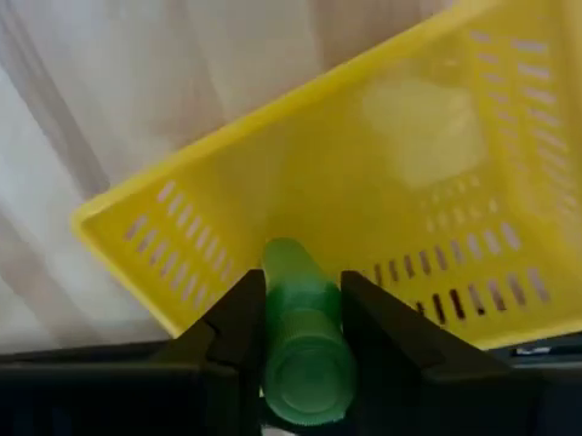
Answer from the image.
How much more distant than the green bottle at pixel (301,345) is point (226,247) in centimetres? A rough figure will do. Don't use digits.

eleven centimetres

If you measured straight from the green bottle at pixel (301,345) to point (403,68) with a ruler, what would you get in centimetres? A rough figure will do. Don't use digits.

eleven centimetres

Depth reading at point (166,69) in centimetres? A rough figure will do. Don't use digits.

fifteen centimetres

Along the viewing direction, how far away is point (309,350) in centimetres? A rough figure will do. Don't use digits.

eight centimetres

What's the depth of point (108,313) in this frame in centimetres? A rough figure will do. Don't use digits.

twenty-four centimetres

